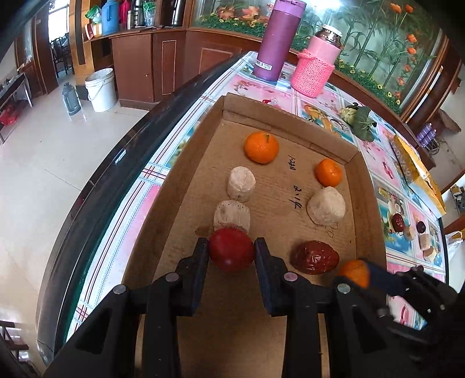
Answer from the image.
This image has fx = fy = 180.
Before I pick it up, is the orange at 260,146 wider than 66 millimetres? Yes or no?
no
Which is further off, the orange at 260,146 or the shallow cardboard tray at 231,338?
the orange
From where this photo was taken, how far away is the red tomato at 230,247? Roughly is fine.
about 0.11 metres
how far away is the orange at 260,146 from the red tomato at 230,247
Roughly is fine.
about 0.11 metres
